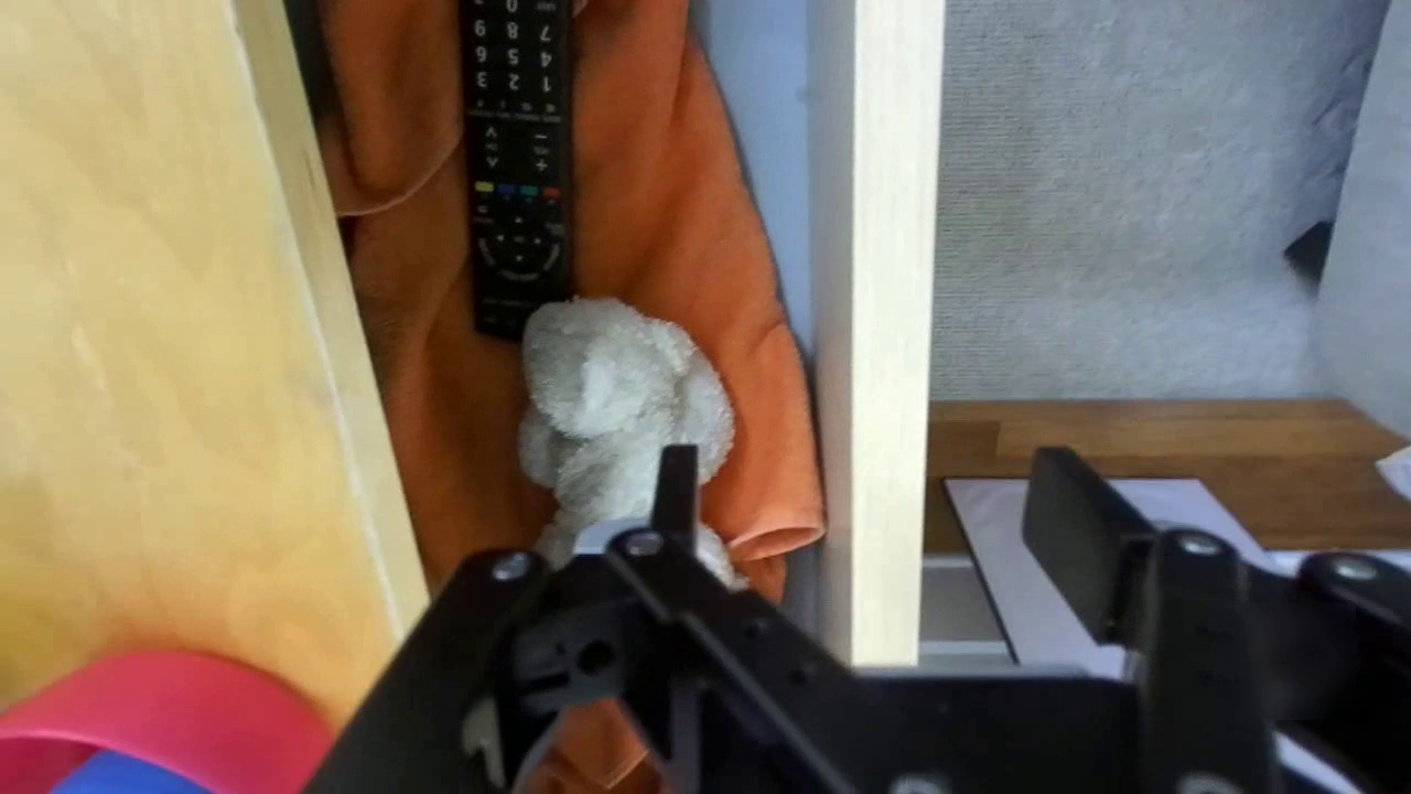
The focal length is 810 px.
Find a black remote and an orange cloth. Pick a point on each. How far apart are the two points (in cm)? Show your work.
Black remote: pixel (518, 165), depth ≈ 37.7 cm
Orange cloth: pixel (706, 222), depth ≈ 40.1 cm
Gap in the image plane ≈ 9.0 cm
Depth gap = 40.1 - 37.7 = 2.4 cm
Total distance = √(gap in the image plane² + depth gap²) = √(9.0² + 2.4²) = 9.3 cm
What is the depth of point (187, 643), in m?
0.254
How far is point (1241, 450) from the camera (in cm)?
108.2
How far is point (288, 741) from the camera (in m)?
0.242
